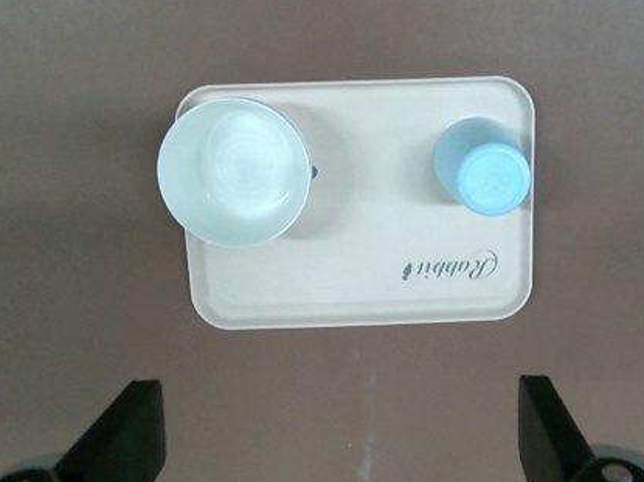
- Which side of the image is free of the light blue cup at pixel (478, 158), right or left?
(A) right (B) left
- (B)
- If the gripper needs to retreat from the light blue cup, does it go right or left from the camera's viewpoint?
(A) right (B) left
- (B)
